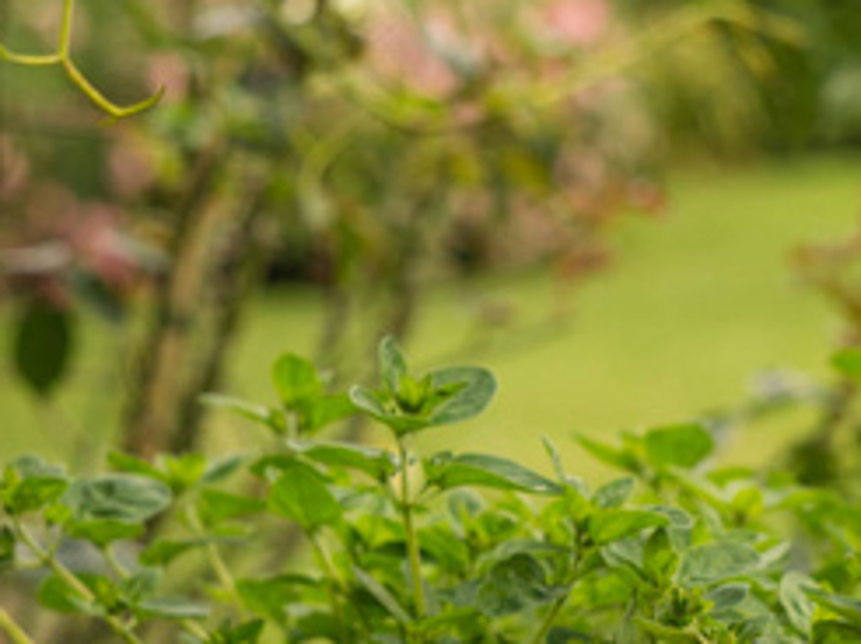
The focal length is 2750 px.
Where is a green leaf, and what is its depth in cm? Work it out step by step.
Pixel: (488, 474)
Opposite edges: (428, 467), (561, 488)
Span in pixels = √((561 - 428)² + (488 - 467)²) = 135 px
True span ≈ 3.0 cm
Distance from the camera = focal length · true span / span in pixels = 2750 · 3.0 / 135 = 61.1 cm
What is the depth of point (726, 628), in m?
0.62
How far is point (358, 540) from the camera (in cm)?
69.3
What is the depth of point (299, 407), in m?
0.69
